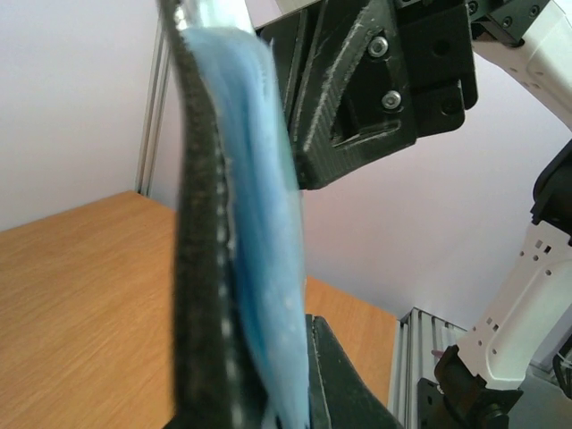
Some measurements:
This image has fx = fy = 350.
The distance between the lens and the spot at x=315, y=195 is 761 millimetres.
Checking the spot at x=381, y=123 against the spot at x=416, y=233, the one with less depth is the spot at x=381, y=123.
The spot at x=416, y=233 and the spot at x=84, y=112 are 700 millimetres apart.
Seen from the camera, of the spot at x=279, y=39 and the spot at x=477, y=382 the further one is the spot at x=477, y=382.
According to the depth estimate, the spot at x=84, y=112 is 666 millimetres from the camera.
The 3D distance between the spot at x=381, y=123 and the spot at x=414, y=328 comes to 664 millimetres.
